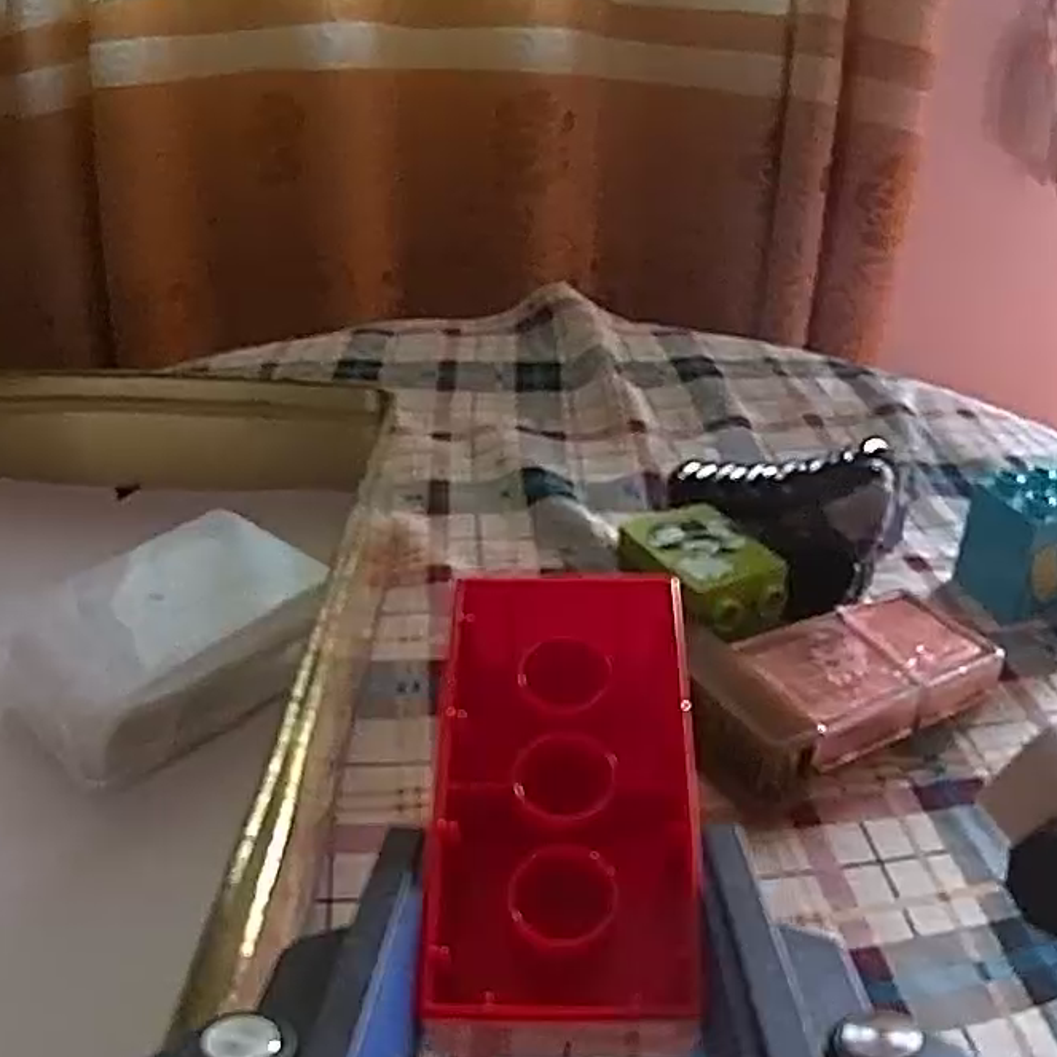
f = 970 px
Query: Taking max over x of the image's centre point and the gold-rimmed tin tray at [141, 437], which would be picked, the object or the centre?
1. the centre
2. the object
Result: 1. the centre
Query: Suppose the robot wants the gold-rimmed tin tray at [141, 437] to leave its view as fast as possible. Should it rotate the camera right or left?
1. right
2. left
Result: 1. right
